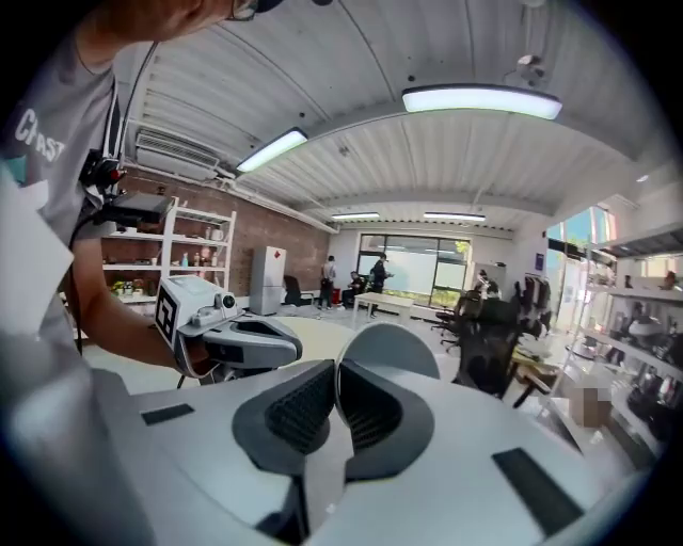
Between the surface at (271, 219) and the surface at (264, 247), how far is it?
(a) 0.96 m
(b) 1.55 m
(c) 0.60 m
a
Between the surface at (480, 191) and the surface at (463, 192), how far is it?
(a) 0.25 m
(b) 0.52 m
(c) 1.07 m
b
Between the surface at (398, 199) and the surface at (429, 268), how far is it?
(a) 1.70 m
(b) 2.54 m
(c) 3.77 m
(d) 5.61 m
b
